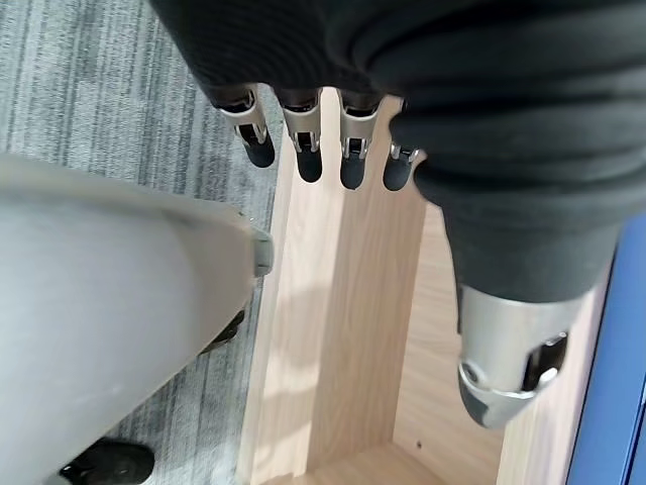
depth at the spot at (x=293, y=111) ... 13.7 centimeters
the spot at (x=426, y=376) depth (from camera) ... 64.3 centimeters
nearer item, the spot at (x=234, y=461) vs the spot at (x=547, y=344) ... the spot at (x=547, y=344)
